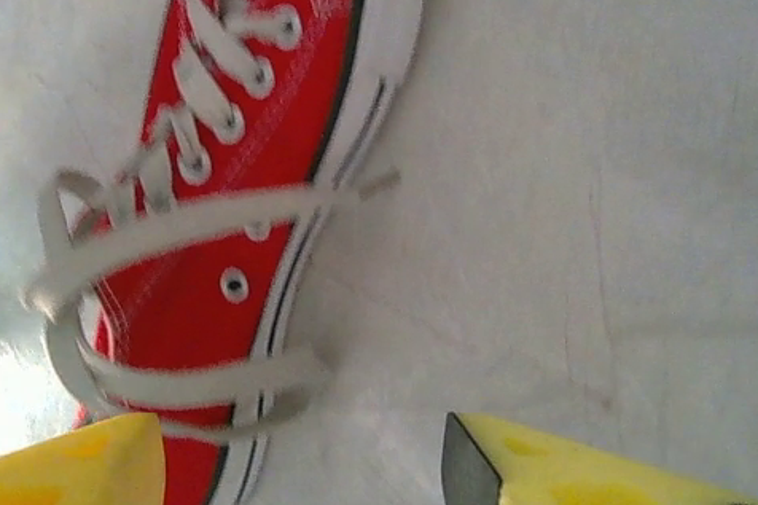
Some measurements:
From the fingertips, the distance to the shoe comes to 11.5 cm.
